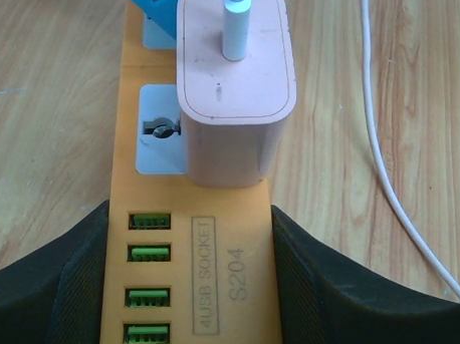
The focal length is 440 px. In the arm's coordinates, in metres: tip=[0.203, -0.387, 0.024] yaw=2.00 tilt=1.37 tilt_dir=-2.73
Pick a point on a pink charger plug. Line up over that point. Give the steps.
Pink charger plug: pixel (236, 92)
Where the gripper would land: (193, 210)
Gap right in the image: about 0.006 m
Gap up in the image: about 0.004 m
Image right, in the arm's axes = (cos(yaw), sin(yaw)) = (cos(2.00), sin(2.00)) = (-0.416, 0.909)
Image up, in the arm's axes = (-sin(yaw), cos(yaw)) = (-0.909, -0.416)
Move = gap right * image right + gap up * image up = 0.006 * (-0.416, 0.909) + 0.004 * (-0.909, -0.416) = (-0.006, 0.004) m
New position = tip + move = (0.203, -0.387) + (-0.006, 0.004) = (0.197, -0.383) m
Length of the move = sqrt((-0.006)^2 + 0.004^2) = 0.007 m
Already lined up (within 0.02 m)? 0.007 < 0.02, so yes
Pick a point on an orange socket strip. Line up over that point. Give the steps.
Orange socket strip: pixel (195, 342)
Where the gripper would land: (193, 210)
Gap right in the image: about 0.001 m
Gap up in the image: about -0.044 m
Image right, in the arm's axes = (cos(yaw), sin(yaw)) = (cos(2.00), sin(2.00)) = (-0.416, 0.909)
Image up, in the arm's axes = (-sin(yaw), cos(yaw)) = (-0.909, -0.416)
Move = gap right * image right + gap up * image up = 0.001 * (-0.416, 0.909) + (-0.044) * (-0.909, -0.416) = (0.040, 0.019) m
New position = tip + move = (0.203, -0.387) + (0.040, 0.019) = (0.243, -0.368) m
Length of the move = sqrt(0.040^2 + 0.019^2) = 0.044 m
Already lined up (within 0.02 m)? 0.044 >= 0.02, so no
